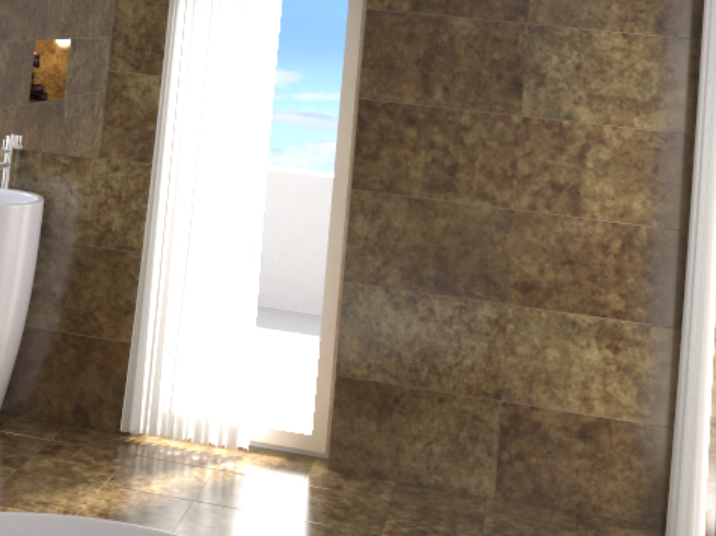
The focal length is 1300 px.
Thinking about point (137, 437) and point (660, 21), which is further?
point (137, 437)

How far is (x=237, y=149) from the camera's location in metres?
5.35

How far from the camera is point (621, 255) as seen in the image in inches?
206

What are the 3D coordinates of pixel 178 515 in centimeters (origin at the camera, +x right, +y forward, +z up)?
(-63, 491, -81)

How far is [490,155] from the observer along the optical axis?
523cm

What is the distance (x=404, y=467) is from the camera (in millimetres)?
5489

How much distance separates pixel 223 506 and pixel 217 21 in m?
1.77

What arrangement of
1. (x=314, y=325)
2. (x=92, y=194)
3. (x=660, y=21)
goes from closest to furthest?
(x=660, y=21), (x=92, y=194), (x=314, y=325)

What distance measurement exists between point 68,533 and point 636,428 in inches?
87.0

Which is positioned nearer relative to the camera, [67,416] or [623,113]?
[623,113]

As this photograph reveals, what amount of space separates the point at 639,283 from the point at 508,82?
88cm

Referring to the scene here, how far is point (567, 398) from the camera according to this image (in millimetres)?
5359

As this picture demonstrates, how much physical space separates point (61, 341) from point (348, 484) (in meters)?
1.28

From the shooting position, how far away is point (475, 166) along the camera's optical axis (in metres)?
5.25

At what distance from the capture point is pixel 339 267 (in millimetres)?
5491

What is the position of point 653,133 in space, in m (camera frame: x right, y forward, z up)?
(1.12, 5.14, 0.51)

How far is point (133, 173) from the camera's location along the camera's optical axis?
17.8 ft

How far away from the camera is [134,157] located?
542 centimetres

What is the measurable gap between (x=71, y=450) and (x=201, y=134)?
4.21 ft

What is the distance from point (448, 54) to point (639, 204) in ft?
2.94

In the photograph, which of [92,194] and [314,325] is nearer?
[92,194]

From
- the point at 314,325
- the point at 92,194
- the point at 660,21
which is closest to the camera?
the point at 660,21

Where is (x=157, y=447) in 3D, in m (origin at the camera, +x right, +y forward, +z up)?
(-0.79, 5.52, -0.68)
